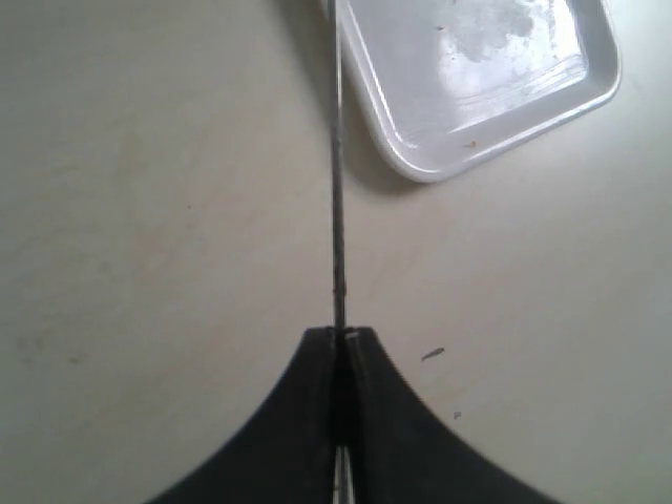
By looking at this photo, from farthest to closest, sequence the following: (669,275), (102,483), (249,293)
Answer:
1. (669,275)
2. (249,293)
3. (102,483)

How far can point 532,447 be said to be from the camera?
27.0 cm

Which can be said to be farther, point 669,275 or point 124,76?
point 669,275

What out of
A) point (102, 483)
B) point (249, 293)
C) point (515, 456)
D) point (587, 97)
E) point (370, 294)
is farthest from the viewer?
point (587, 97)

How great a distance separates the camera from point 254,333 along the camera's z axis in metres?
0.198

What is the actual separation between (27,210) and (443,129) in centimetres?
17.7

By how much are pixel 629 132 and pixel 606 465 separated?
0.664 feet

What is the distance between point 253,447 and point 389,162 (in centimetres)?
17.1

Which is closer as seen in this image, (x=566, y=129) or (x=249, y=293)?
(x=249, y=293)

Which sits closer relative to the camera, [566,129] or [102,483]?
[102,483]

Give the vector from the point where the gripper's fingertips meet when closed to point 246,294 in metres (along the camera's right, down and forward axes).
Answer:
(-0.035, -0.006, 0.079)

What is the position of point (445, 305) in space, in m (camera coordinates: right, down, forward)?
(0.053, 0.037, 0.247)

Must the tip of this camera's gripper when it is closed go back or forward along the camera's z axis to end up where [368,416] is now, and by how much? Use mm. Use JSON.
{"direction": "back", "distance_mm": 40}

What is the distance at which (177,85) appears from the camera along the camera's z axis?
19.2 centimetres

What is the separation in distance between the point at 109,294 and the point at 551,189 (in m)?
0.233

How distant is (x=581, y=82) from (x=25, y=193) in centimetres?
28.9

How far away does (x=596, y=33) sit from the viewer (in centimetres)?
31.3

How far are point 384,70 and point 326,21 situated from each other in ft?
0.111

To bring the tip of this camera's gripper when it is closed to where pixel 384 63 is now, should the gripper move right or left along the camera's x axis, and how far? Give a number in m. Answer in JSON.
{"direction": "right", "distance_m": 0.021}

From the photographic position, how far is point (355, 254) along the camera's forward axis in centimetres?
22.4

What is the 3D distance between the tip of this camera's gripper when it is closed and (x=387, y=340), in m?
0.113

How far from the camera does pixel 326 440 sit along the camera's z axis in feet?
0.241

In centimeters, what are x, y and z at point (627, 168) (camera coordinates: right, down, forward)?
(18.5, -3.8, 32.9)

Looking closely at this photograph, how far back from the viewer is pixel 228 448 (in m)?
0.071

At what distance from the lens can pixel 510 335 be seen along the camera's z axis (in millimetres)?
267

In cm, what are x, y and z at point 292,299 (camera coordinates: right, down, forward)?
(-1.7, 2.9, 20.8)

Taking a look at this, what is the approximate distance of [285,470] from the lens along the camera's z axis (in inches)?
2.55
